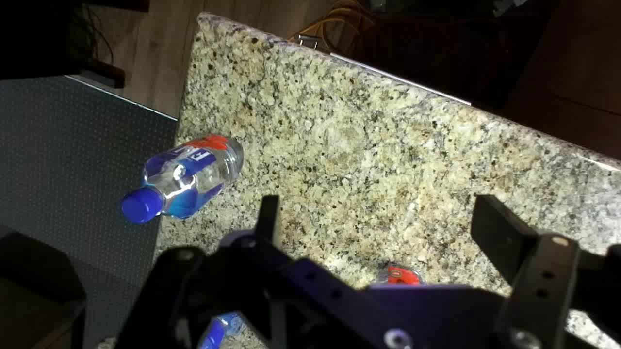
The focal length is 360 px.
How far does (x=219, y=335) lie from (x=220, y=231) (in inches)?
7.18

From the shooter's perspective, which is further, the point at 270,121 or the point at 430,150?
the point at 270,121

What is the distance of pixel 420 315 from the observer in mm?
86

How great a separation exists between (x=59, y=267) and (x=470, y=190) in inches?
84.82

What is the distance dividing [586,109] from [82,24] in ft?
5.493

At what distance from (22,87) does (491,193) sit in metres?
1.928

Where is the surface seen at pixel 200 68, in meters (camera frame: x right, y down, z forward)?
(-0.144, -0.137, 0.456)

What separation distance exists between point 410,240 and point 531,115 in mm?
614

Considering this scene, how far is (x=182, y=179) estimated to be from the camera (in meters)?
0.357

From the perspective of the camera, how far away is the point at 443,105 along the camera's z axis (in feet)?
1.328

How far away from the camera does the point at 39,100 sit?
157.5cm

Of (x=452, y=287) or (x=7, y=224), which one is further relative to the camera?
(x=7, y=224)

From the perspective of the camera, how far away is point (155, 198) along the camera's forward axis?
1.099 feet

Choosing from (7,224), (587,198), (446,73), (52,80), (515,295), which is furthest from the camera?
(7,224)

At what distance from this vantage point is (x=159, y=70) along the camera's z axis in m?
1.403

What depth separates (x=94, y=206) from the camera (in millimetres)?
1697

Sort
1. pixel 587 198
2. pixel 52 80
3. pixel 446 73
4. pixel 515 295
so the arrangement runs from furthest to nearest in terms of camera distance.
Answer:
pixel 52 80 → pixel 446 73 → pixel 587 198 → pixel 515 295

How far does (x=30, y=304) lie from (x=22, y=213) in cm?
46.4

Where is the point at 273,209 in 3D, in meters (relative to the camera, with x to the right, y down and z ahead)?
(-0.015, 0.013, 0.140)

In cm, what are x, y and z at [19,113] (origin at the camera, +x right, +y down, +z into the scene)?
(-133.3, -28.3, 162.0)

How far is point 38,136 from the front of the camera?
164.0 centimetres

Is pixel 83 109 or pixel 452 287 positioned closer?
pixel 452 287

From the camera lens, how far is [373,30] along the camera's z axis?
1.161 metres
